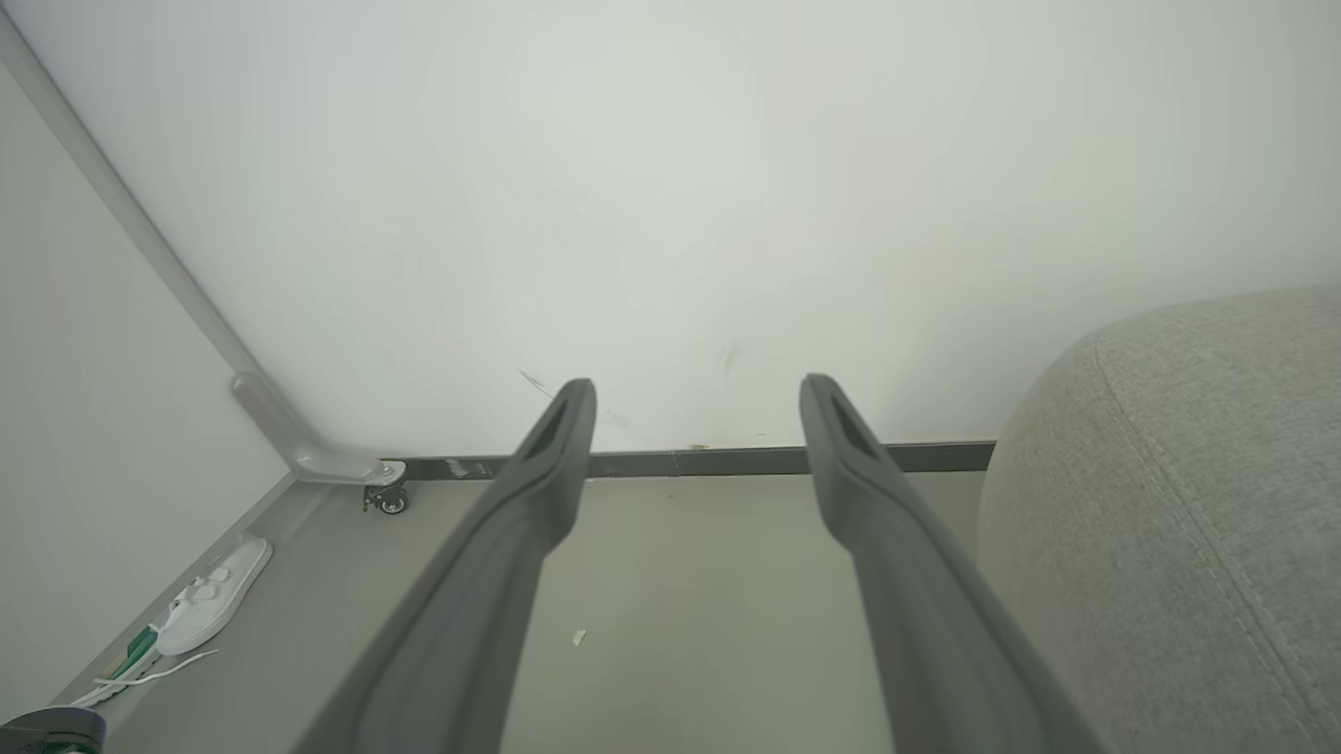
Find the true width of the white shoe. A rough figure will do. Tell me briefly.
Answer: roughly 69 mm
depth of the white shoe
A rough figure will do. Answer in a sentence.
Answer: I'd say 677 mm.
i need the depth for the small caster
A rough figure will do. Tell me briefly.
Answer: About 782 mm from the camera.
